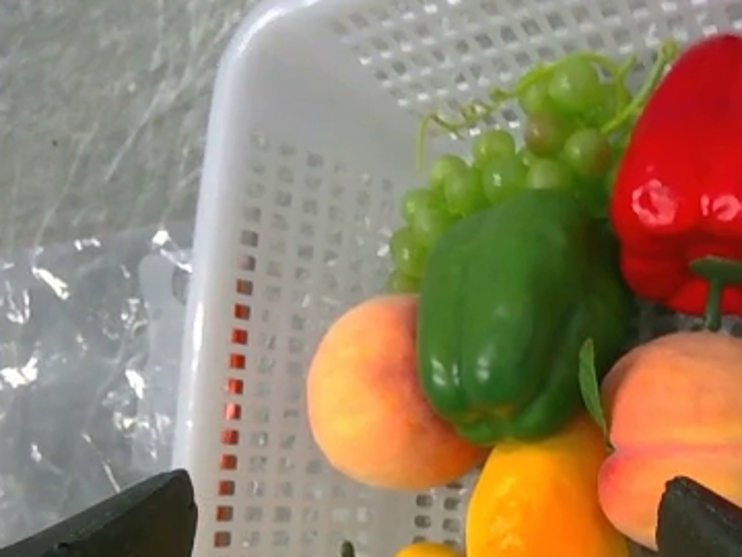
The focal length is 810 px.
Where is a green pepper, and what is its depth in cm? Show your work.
Pixel: (522, 277)
Endpoints: (525, 190), (525, 440)
Size in pixels = 440 - 190 = 250 px
True size ≈ 8.9 cm
Depth = focal length · true size / size in pixels = 810 · 8.9 / 250 = 28.8 cm
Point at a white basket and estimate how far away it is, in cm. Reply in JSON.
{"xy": [425, 19], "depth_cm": 30.8}
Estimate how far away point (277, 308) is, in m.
0.35
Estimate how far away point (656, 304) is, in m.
0.29
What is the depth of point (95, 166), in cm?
57.1
